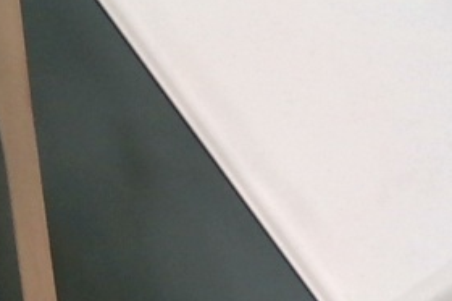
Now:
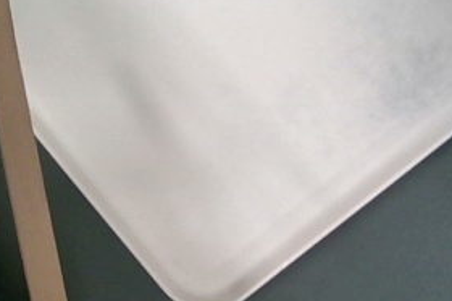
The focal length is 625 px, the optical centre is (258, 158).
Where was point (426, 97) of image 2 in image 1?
out of view
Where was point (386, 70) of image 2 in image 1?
out of view
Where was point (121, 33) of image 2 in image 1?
[307, 61]
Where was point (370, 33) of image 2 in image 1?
out of view
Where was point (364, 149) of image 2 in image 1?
out of view
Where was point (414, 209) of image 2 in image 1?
out of view
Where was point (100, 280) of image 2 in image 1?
out of view
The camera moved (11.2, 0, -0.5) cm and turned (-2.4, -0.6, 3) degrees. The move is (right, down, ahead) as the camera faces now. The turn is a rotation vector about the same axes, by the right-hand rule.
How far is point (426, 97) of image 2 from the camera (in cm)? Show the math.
Same point in image 1: out of view, so can't triangulate
Depth by eye ~ 36.4 cm
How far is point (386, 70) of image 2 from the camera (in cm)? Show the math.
Same point in image 1: out of view, so can't triangulate
Depth by eye ~ 36.5 cm
